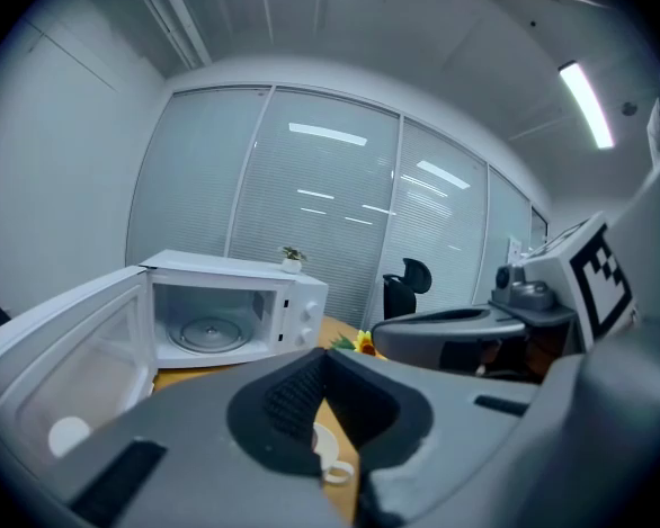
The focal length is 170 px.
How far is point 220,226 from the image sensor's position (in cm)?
105.2

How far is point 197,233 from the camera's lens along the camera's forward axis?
103.1 centimetres

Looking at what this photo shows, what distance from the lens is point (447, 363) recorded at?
0.265 ft

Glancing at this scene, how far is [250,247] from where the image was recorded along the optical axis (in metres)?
1.100

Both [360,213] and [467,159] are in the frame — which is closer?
[360,213]

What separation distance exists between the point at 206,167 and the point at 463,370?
1.566 meters

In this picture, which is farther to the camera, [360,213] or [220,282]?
[360,213]

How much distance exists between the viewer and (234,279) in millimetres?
346

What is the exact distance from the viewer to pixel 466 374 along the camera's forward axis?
73 millimetres

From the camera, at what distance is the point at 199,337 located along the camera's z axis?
1.264ft

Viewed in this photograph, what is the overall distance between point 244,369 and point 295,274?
44.4cm

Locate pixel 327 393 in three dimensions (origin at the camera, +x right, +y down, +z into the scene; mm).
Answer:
(-2, 86, 96)

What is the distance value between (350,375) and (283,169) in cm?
128.8

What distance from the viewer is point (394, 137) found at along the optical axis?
1.175 metres

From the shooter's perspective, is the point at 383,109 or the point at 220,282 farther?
the point at 383,109

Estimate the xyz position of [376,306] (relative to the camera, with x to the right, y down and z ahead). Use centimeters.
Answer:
(35.8, 32.8, 125.5)

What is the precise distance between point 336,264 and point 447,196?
1177mm

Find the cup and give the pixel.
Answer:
[326,446]
